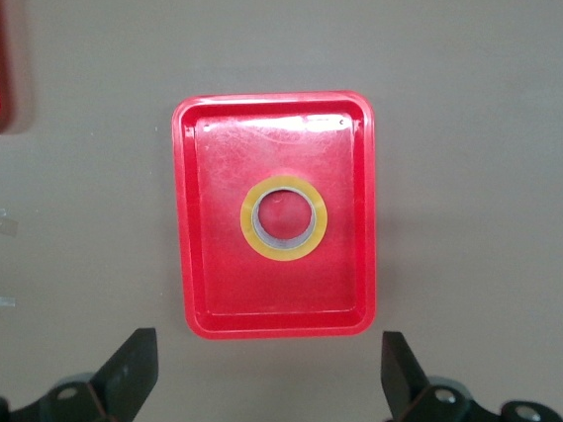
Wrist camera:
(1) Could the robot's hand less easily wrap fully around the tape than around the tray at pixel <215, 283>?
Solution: no
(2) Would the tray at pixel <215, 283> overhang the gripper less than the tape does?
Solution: no
